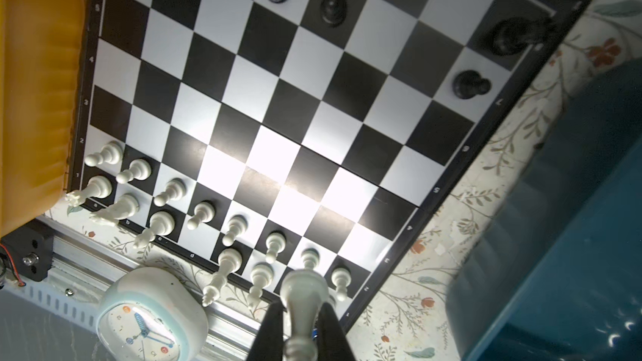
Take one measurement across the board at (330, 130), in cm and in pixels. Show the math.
Real size ≈ 29.5 cm
Endpoints: (79, 106), (483, 146)
Apparent size = √((483 - 79)² + (146 - 106)²) = 406 px
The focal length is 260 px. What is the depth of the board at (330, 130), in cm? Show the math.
Depth = focal length · real size / apparent size = 260 · 29.5 / 406 = 18.9 cm
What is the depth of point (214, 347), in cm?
28.7
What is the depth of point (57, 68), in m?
0.18
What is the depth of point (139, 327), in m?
0.25
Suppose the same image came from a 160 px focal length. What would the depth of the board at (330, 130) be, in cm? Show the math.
Depth = focal length · real size / apparent size = 160 · 29.5 / 406 = 11.6 cm
